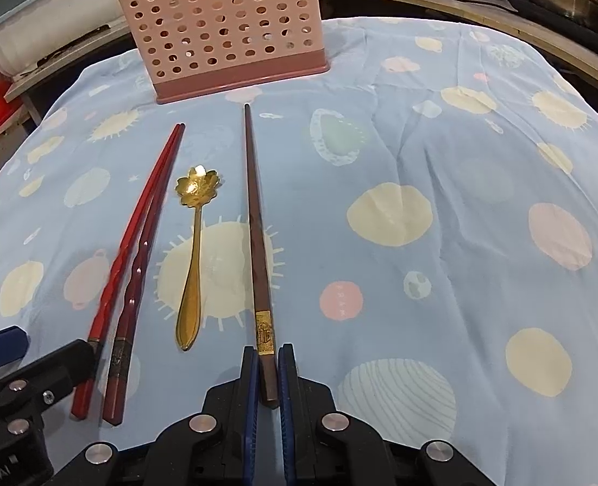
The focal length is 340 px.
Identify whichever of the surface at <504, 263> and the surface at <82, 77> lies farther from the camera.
Of the surface at <504, 263> and the surface at <82, 77>, the one sitting further away is the surface at <82, 77>.
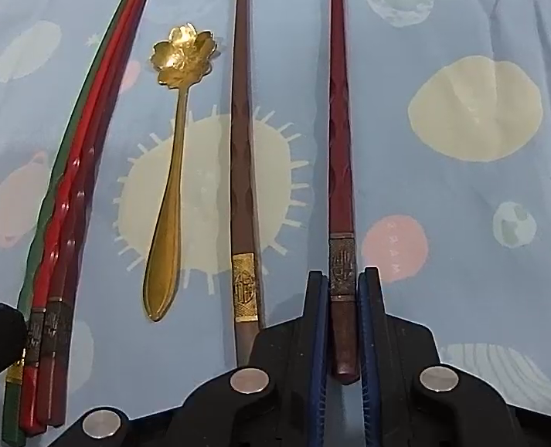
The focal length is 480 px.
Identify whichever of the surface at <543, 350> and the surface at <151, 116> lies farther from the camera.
Of the surface at <543, 350> and the surface at <151, 116>, the one sitting further away is the surface at <151, 116>.
